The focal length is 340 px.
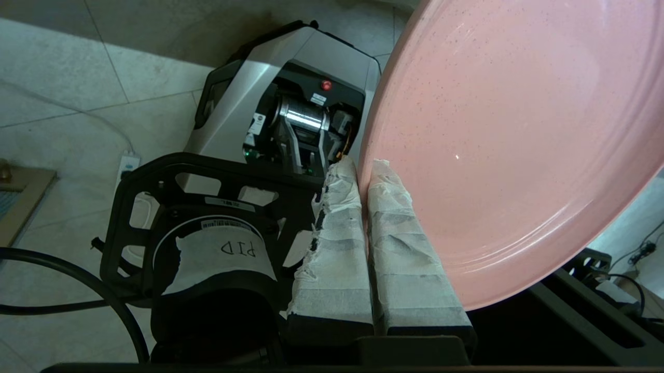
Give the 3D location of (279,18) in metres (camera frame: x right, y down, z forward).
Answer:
(-0.160, -0.532, 1.033)

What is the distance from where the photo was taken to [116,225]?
25.8 centimetres

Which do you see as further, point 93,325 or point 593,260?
point 93,325

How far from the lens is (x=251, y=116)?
922mm

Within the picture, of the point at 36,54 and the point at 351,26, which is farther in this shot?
the point at 351,26

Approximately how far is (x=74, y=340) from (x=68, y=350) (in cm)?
6.5

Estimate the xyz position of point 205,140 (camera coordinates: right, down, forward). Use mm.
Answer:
(-347, -142, 924)

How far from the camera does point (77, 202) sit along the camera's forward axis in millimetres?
1131

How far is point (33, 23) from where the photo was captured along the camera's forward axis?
0.855m

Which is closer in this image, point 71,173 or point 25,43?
point 25,43

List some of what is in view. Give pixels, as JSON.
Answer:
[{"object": "plate", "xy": [508, 145]}]

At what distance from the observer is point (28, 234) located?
1.138 m

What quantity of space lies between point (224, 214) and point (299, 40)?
2.324ft

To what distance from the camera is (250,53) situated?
856mm

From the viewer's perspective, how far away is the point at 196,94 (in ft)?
3.501

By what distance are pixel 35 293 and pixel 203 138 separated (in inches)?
38.09

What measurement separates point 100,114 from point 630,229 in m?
3.108

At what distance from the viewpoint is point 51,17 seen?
33.83 inches
